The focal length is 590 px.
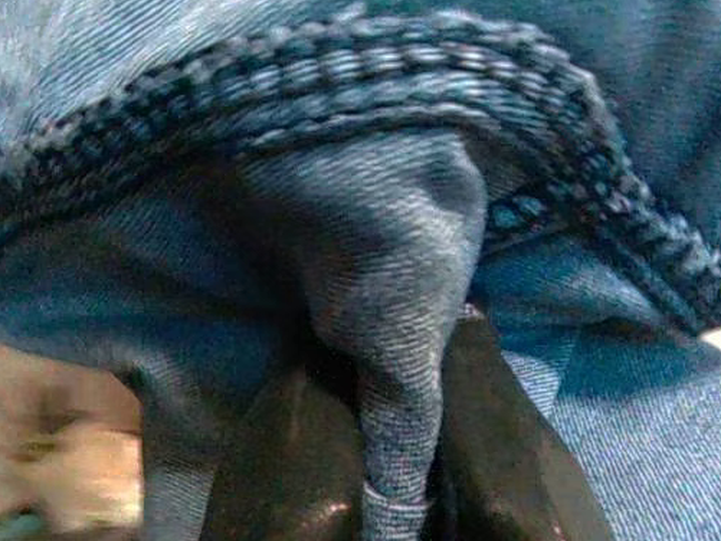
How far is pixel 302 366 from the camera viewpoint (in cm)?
6.7

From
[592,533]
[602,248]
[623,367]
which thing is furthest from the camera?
[623,367]

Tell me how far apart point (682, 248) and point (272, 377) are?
0.179 ft

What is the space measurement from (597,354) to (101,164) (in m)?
0.081

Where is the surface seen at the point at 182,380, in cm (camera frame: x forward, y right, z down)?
(9.4, -2.9, 1.8)

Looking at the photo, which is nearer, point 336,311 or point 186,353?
point 336,311

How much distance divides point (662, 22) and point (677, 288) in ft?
0.116

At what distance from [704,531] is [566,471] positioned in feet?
0.135

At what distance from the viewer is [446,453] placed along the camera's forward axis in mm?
62

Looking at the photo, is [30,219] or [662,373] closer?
[30,219]

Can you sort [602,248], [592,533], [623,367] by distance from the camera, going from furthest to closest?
[623,367] → [602,248] → [592,533]

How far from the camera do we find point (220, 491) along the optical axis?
6.1cm

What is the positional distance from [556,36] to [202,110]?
1.50 inches

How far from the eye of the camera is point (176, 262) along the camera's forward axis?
7.5 cm

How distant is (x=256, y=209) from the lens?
0.061m

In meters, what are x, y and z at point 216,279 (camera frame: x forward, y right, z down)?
(0.078, -0.019, 0.001)

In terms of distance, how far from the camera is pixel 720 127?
0.229 ft

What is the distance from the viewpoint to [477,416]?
0.063 m

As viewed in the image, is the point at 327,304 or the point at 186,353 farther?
the point at 186,353

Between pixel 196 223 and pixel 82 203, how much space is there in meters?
0.014

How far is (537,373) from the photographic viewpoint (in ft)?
0.300

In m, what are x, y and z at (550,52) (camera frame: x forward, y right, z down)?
(0.063, 0.020, -0.023)

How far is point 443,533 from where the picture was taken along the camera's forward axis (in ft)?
0.204
